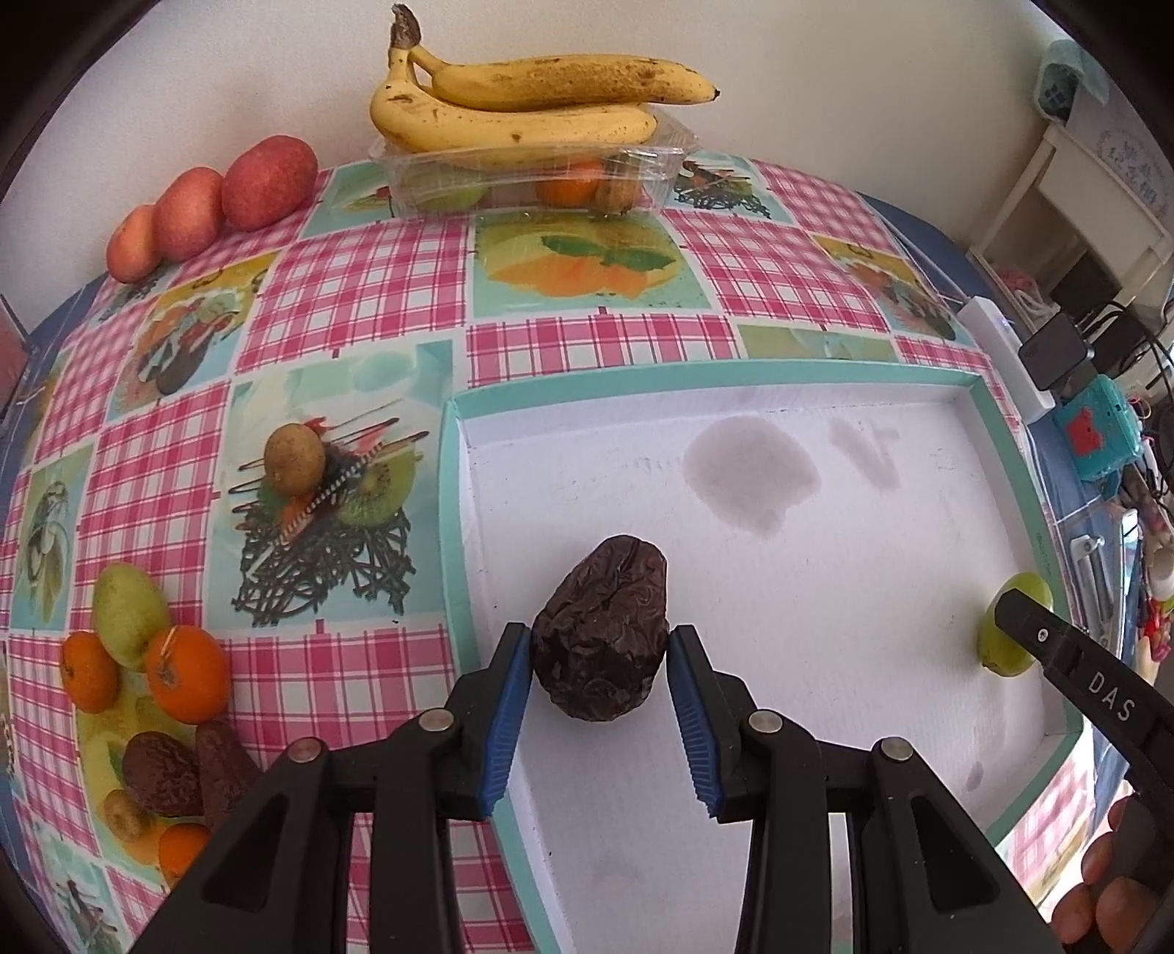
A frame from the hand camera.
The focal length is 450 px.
Question: Does the dark wrinkled fruit at (601, 634) measure wider than 3.2 inches across?
a. Yes b. No
Answer: b

Question: Roughly how long would you say the dark wrinkled fruit at (601, 634) is?
a. 1.4 inches b. 2.0 inches c. 0.7 inches d. 1.0 inches
Answer: b

Question: need distance the white tray at (845, 604) to the dark wrinkled fruit at (601, 634)
a. 4.2 inches b. 2.4 inches
Answer: a

